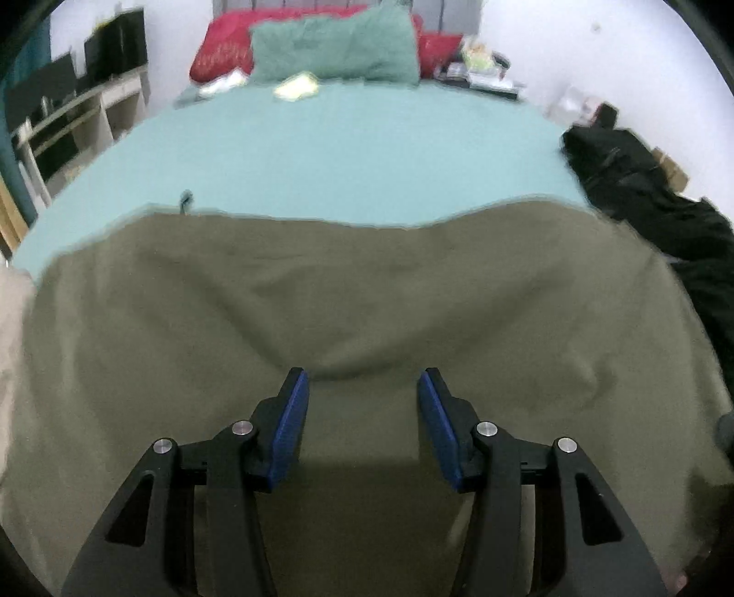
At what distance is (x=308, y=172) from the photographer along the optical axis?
0.920 ft

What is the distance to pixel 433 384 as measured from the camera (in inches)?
3.83

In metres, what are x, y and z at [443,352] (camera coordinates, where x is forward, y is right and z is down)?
(0.121, 0.037, 0.022)

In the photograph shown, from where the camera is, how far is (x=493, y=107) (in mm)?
633

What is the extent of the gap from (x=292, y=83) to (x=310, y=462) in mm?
767

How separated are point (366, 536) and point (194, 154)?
0.476 metres

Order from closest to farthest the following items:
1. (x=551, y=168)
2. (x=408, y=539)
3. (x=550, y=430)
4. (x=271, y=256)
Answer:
(x=408, y=539), (x=550, y=430), (x=271, y=256), (x=551, y=168)

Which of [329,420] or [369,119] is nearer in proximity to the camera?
[329,420]

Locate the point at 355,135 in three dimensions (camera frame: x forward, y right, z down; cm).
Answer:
(35.8, -0.8, -23.8)

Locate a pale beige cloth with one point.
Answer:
[12, 331]

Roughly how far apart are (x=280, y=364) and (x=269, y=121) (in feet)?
1.532

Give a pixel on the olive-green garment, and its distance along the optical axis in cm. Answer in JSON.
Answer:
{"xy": [367, 294], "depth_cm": 13.3}

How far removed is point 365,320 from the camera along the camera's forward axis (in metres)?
0.126

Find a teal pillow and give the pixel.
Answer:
[335,46]

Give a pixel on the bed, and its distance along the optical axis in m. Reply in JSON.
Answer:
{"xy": [358, 152], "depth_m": 0.319}

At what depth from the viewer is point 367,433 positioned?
10.5 centimetres

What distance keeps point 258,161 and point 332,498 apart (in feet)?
1.133

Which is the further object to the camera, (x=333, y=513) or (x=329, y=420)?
(x=329, y=420)

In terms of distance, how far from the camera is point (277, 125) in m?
0.390

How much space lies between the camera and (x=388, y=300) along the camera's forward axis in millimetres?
132

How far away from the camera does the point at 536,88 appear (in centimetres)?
120.5
